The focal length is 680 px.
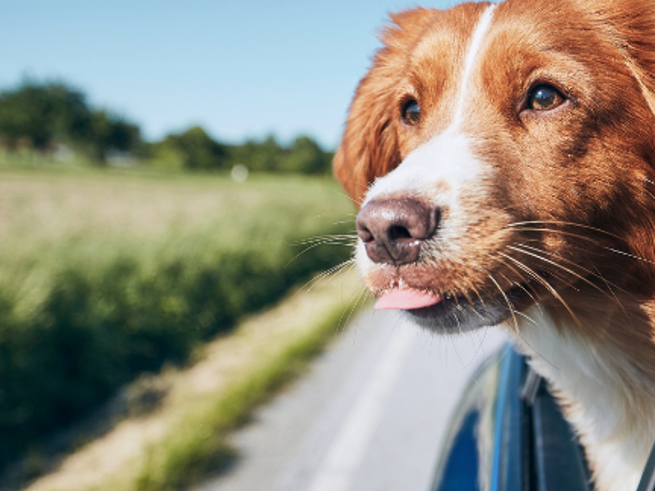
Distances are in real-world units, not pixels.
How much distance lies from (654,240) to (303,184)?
125 feet

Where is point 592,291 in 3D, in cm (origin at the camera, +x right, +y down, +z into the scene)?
(69, 12, 175)

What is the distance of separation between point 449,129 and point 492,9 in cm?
50

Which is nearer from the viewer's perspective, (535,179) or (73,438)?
(535,179)

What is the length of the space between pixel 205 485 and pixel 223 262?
5929 mm

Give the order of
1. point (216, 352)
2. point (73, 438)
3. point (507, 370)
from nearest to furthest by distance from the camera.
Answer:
point (507, 370) < point (73, 438) < point (216, 352)

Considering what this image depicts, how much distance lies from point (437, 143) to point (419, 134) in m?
0.30

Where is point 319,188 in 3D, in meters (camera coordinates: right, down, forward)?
(-0.35, -2.61, 30.59)

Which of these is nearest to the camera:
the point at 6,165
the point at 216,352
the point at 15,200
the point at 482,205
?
the point at 482,205

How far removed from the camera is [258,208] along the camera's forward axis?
1663 cm

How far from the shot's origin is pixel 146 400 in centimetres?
702

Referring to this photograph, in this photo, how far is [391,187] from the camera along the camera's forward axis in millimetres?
1676

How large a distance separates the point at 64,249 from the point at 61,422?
95.2 inches

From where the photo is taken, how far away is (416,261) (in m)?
1.65

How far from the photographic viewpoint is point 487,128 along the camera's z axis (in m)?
1.90

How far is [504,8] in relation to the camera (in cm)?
208

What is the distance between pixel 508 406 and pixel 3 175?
60853mm

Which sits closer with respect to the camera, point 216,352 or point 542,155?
point 542,155

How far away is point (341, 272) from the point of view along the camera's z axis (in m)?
2.31

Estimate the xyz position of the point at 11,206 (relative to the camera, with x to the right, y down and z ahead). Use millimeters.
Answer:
(-15258, -1923, 33228)

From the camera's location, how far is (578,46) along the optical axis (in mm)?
1891

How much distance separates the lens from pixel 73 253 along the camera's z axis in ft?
26.3

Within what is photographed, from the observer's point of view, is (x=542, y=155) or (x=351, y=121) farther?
(x=351, y=121)
